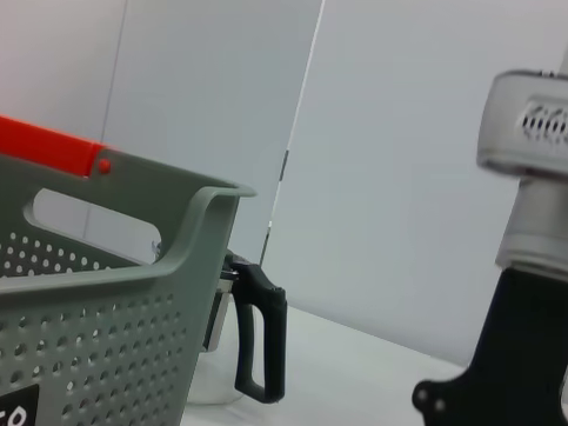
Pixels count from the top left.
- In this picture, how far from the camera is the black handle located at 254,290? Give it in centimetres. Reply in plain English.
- The black handle located at 254,290 sits 55.6 centimetres from the camera.
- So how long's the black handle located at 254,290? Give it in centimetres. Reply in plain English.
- In the real world, the longest dimension of the black handle located at 254,290 is about 10.9 centimetres.
